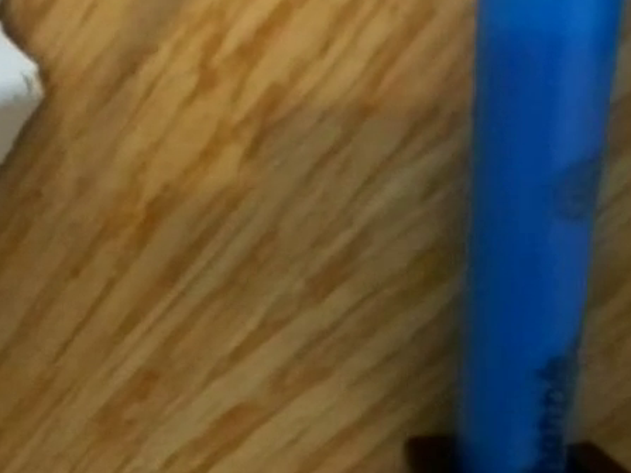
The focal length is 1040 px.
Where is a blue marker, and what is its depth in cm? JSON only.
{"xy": [551, 3], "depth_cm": 11.9}
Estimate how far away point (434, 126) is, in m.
0.15
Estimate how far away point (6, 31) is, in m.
0.16
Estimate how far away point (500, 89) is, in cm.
12.6
